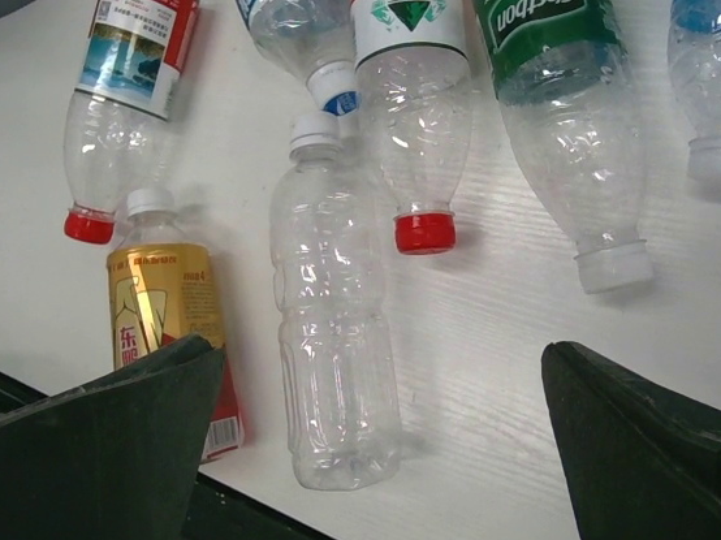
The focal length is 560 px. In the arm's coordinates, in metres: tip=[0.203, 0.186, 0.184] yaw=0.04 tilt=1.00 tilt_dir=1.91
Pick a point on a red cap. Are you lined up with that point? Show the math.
Red cap: pixel (426, 229)
Spot straight below the gripper: (517, 329)
Error right in the picture ≈ -0.039 m
Error up in the picture ≈ 0.053 m
Picture right, in the arm's axes = (cos(yaw), sin(yaw)) = (cos(0.04), sin(0.04)) = (0.999, 0.040)
Picture up, in the arm's axes = (-sin(yaw), cos(yaw)) = (-0.040, 0.999)
Move = error right × picture right + error up × picture up = -0.039 × (0.999, 0.040) + 0.053 × (-0.040, 0.999) = (-0.041, 0.051) m
Goal = tip + move = (0.203, 0.186) + (-0.041, 0.051) = (0.162, 0.237) m
Length of the move = √((-0.041)² + 0.051²) = 0.065 m
Lined up (within 0.02 m)? 0.065 ≥ 0.02, so no
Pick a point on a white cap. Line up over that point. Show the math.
White cap: pixel (617, 267)
Spot straight below the gripper: (517, 329)
Error right in the picture ≈ 0.054 m
Error up in the picture ≈ 0.030 m
Picture right, in the arm's axes = (cos(yaw), sin(yaw)) = (cos(0.04), sin(0.04)) = (0.999, 0.040)
Picture up, in the arm's axes = (-sin(yaw), cos(yaw)) = (-0.040, 0.999)
Move = error right × picture right + error up × picture up = 0.054 × (0.999, 0.040) + 0.030 × (-0.040, 0.999) = (0.053, 0.032) m
Goal = tip + move = (0.203, 0.186) + (0.053, 0.032) = (0.256, 0.218) m
Length of the move = √(0.053² + 0.032²) = 0.062 m
Lined up already (within 0.02 m)? 0.062 ≥ 0.02, so no
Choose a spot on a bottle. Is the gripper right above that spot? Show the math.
Bottle: pixel (564, 85)
Spot straight below the gripper: (517, 329)
Error right in the picture ≈ 0.034 m
Error up in the picture ≈ 0.113 m
Picture right, in the arm's axes = (cos(yaw), sin(yaw)) = (cos(0.04), sin(0.04)) = (0.999, 0.040)
Picture up, in the arm's axes = (-sin(yaw), cos(yaw)) = (-0.040, 0.999)
Move = error right × picture right + error up × picture up = 0.034 × (0.999, 0.040) + 0.113 × (-0.040, 0.999) = (0.029, 0.114) m
Goal = tip + move = (0.203, 0.186) + (0.029, 0.114) = (0.232, 0.300) m
Length of the move = √(0.029² + 0.114²) = 0.118 m
Lined up (within 0.02 m)? 0.118 ≥ 0.02, so no
